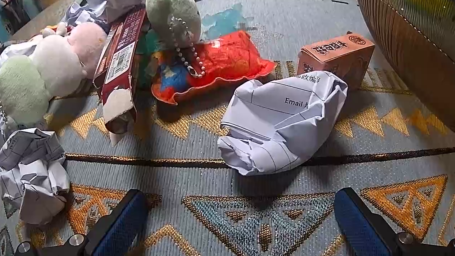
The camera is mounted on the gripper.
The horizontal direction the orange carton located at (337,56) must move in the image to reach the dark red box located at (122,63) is left.
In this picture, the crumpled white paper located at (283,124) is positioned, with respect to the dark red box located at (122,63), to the right.
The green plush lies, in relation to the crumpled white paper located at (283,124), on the left side of it in the image.
